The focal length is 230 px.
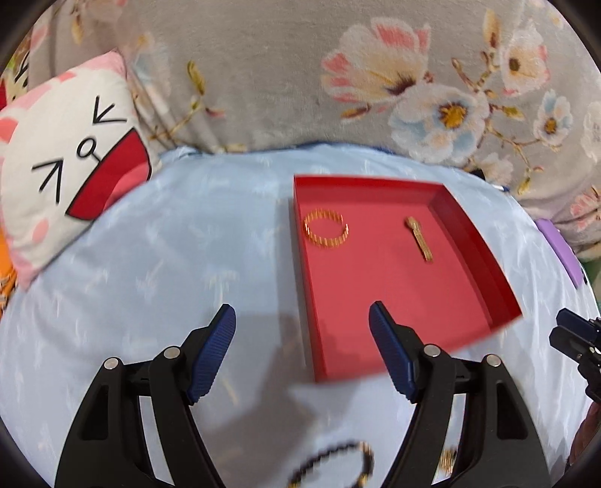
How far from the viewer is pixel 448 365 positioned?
6.0 centimetres

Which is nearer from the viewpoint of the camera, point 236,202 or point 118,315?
point 118,315

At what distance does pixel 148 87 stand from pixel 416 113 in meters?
0.519

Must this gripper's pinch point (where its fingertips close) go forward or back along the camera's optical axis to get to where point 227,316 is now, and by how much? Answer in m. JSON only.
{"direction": "back", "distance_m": 0.027}

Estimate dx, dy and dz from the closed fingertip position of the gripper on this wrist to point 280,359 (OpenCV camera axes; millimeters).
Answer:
(-18, 66, 52)

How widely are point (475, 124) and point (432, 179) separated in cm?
17.5

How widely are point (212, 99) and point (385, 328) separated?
1.410ft

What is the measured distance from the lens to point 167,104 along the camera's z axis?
33.3 cm

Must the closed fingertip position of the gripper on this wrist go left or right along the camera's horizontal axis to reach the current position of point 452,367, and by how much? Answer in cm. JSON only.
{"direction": "right", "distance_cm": 5.3}

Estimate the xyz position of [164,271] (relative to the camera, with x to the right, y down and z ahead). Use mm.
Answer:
(-156, 32, 231)

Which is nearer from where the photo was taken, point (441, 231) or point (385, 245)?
point (385, 245)

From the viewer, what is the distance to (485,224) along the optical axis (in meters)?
0.322

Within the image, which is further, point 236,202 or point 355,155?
point 355,155

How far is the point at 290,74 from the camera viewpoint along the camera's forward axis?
0.304m

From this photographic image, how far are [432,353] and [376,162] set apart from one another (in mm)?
377

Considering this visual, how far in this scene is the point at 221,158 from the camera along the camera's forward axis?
38.6 cm

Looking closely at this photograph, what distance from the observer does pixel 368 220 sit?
1.013 feet

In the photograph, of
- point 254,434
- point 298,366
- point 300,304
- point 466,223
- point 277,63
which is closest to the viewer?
point 254,434

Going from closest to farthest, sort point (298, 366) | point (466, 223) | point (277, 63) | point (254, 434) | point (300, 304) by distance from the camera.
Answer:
point (254, 434)
point (298, 366)
point (300, 304)
point (466, 223)
point (277, 63)

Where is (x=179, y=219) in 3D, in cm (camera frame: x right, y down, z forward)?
(-16.4, -3.3, 28.2)

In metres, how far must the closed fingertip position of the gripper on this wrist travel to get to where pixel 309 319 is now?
0.067

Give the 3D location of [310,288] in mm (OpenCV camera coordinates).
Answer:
(8, 36, 186)

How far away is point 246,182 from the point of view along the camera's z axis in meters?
0.343

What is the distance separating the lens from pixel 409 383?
0.062 meters

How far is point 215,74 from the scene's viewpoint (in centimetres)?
29.4

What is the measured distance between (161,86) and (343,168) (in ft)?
1.249

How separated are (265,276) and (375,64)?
1.190ft
